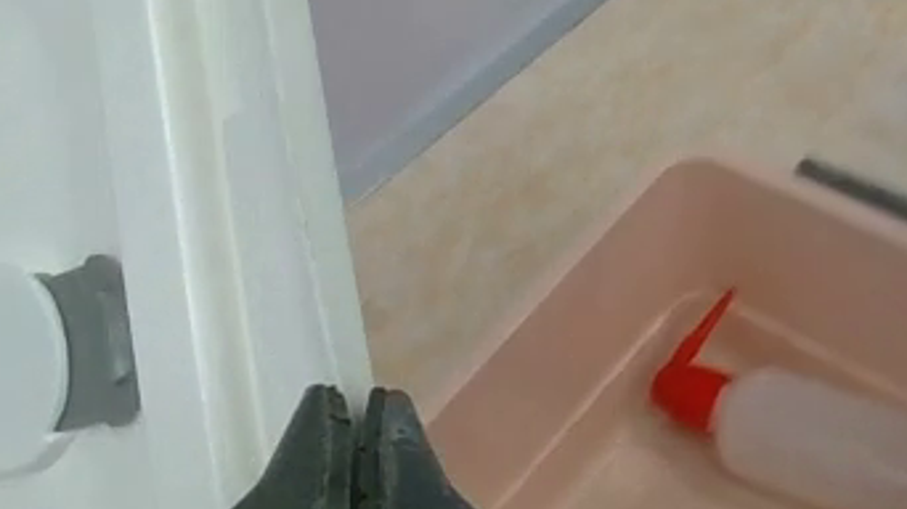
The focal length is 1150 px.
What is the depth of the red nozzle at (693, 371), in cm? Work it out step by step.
True size ≈ 7.4 cm
Endpoints: (675, 419), (724, 293)
Size in pixels = √((724 − 675)² + (419 − 293)²) = 135 px
Depth = focal length × true size / size in pixels = 1150 × 7.4 / 135 = 63.0 cm
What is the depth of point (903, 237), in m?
0.506
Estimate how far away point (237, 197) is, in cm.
16.6
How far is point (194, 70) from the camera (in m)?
0.168
